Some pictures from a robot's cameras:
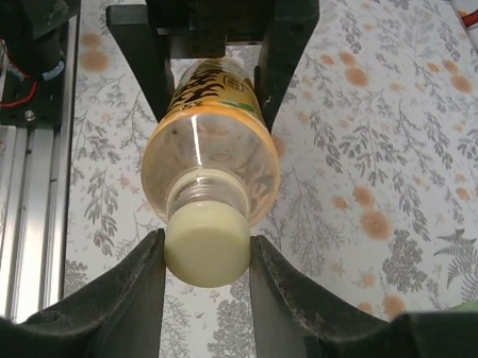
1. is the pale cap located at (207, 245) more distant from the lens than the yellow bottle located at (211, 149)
No
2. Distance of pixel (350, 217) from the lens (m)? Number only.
0.547
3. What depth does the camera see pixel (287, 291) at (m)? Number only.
0.093
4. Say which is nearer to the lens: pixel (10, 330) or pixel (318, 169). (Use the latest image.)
pixel (10, 330)
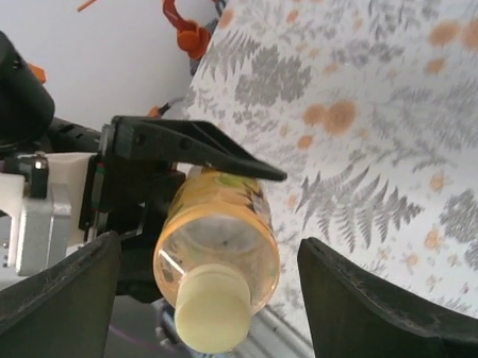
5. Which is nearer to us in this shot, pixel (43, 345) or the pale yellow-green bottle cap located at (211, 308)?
pixel (43, 345)
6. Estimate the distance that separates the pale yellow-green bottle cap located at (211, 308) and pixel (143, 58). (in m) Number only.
0.732
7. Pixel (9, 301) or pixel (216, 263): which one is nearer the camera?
pixel (9, 301)
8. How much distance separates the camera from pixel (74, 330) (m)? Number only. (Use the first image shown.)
0.062
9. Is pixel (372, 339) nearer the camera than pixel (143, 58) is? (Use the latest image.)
Yes
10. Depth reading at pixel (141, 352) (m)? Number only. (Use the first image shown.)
0.092
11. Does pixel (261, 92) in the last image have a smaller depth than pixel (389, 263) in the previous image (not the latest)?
No
